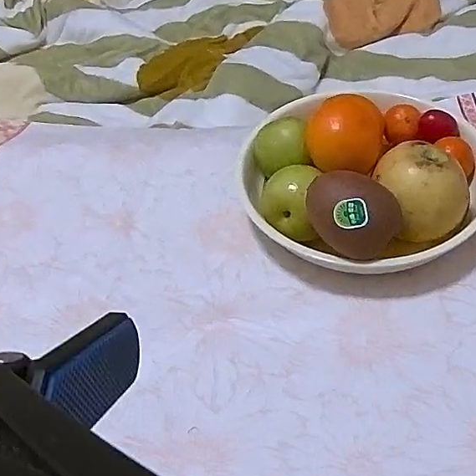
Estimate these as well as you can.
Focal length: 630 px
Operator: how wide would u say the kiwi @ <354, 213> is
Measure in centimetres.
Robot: 6.2 cm
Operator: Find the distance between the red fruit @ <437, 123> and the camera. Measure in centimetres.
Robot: 49.6 cm
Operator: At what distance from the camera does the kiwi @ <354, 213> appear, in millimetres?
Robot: 385 mm
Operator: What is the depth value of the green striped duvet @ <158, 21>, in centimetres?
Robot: 108.1 cm
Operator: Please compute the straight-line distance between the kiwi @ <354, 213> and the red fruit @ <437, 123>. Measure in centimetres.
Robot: 14.6 cm
